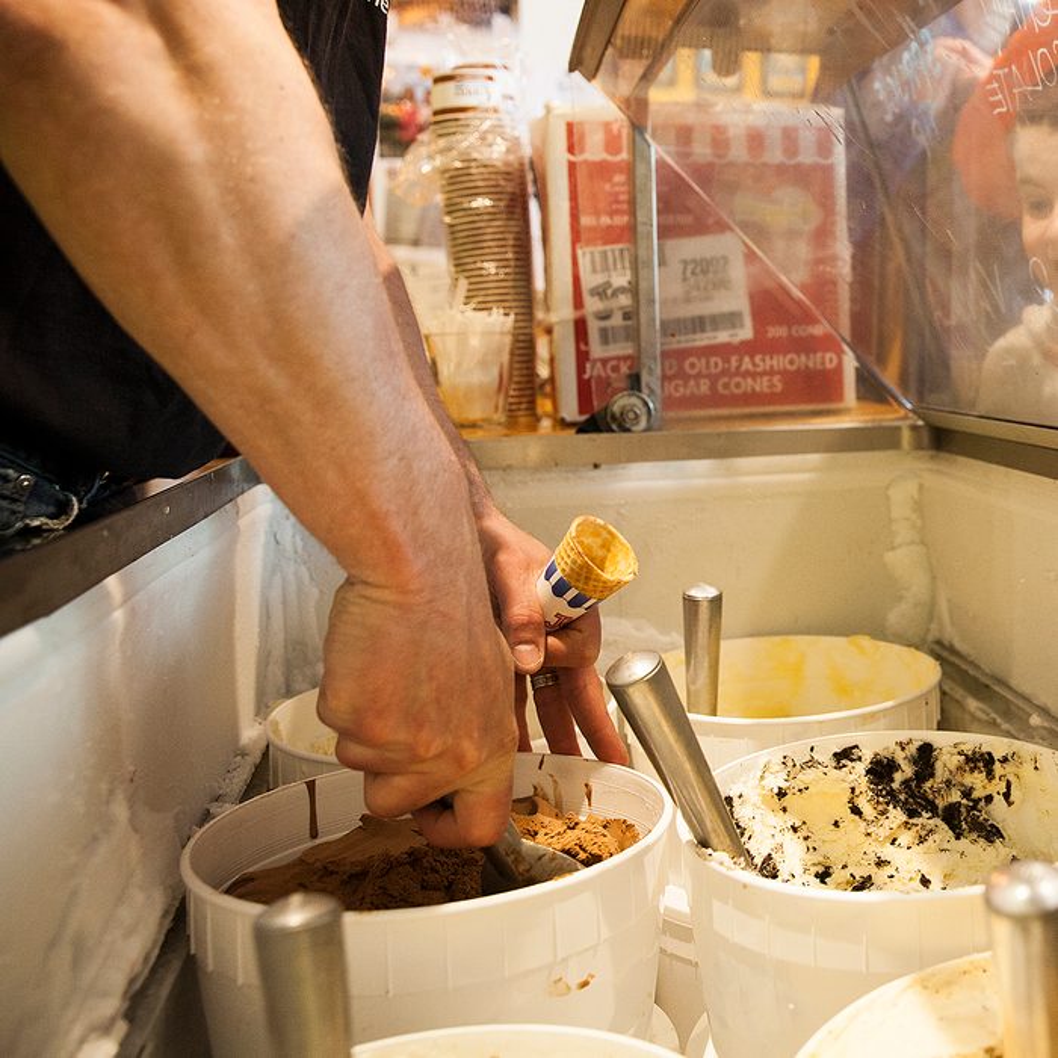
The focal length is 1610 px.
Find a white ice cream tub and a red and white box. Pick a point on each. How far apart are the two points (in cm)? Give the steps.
White ice cream tub: at (454, 940), depth ≈ 77.5 cm
Red and white box: at (708, 259), depth ≈ 153.3 cm
Offset across the image ≈ 50.1 cm
Depth offset = 153.3 − 77.5 = 75.8 cm
Distance = √(offset across the image² + depth offset²) = √(50.1² + 75.8²) = 90.9 cm
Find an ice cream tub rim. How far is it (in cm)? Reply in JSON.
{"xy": [408, 912], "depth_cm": 77.2}
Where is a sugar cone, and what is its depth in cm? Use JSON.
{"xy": [596, 558], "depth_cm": 95.7}
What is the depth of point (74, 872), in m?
0.782
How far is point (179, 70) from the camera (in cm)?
63.6
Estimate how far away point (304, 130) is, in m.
0.662
